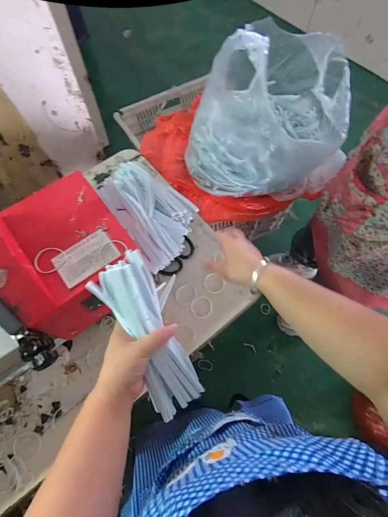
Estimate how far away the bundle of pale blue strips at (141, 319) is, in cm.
40.4
